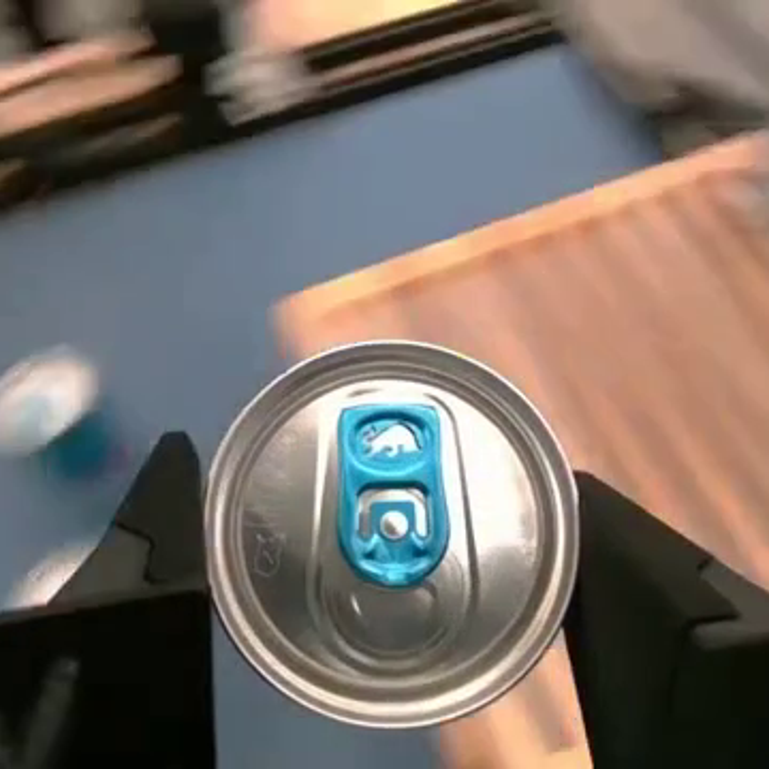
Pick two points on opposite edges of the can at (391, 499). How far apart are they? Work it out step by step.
Actual size ≈ 5.1 cm
Edges: (391, 342), (391, 727)
Size in the image = 727 - 342 = 385 px
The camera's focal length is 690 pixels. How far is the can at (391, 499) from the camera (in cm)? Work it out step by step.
Distance from the camera = focal length * actual size / size in the image = 690 * 5.1 / 385 = 9.1 cm
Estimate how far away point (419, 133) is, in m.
0.628
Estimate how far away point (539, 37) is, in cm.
67.6
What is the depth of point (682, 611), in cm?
6.9
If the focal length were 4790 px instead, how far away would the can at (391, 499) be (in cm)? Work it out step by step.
Distance from the camera = focal length * actual size / size in the image = 4790 * 5.1 / 385 = 63.5 cm
